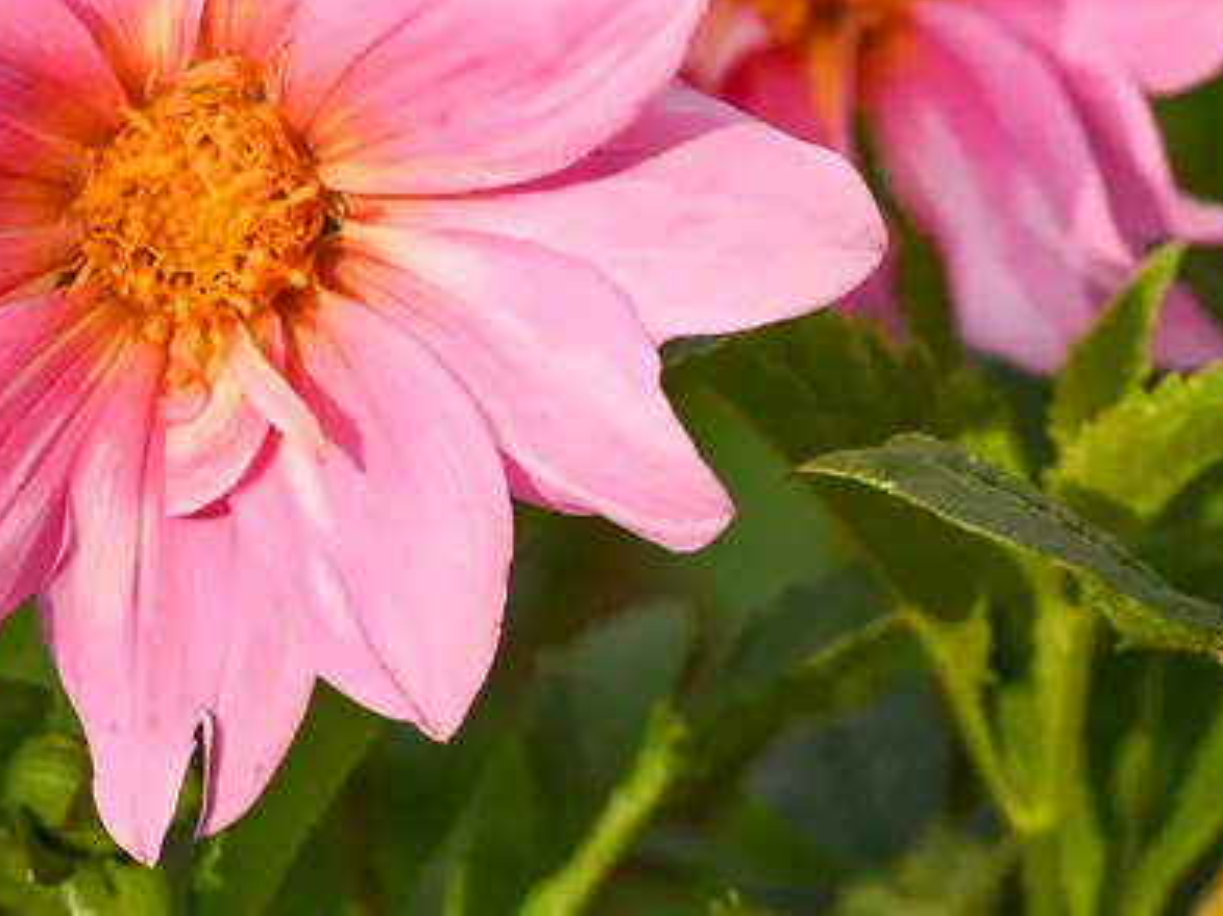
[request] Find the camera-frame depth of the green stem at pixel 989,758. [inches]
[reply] approx. 13.9 inches
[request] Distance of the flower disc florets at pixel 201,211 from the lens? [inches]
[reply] approx. 12.4 inches
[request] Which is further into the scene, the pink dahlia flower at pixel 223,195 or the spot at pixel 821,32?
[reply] the spot at pixel 821,32
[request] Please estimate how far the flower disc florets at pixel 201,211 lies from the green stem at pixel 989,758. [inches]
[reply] approx. 3.4 inches
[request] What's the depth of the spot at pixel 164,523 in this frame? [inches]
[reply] approx. 12.2 inches
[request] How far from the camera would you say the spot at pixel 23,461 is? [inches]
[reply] approx. 12.1 inches
